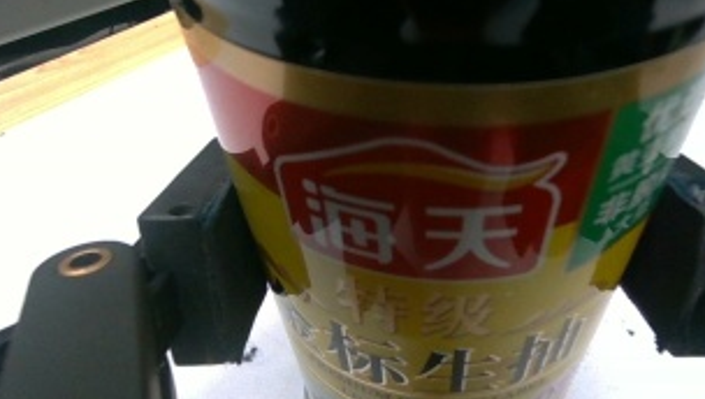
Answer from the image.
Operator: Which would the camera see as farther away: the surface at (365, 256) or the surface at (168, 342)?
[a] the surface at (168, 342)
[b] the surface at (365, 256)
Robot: a
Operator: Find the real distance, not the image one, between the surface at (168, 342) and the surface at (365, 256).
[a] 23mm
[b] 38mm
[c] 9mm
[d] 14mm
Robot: b
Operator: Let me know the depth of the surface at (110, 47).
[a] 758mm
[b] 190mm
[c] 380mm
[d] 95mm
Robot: c
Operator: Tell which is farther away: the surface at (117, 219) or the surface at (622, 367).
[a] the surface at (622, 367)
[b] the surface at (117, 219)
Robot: b
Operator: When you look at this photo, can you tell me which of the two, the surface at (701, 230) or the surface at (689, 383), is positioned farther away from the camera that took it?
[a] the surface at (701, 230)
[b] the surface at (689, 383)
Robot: b
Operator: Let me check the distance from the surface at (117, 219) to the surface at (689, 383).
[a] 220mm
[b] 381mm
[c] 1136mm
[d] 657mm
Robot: a
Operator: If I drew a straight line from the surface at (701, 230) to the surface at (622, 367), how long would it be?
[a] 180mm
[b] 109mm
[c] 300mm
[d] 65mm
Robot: b
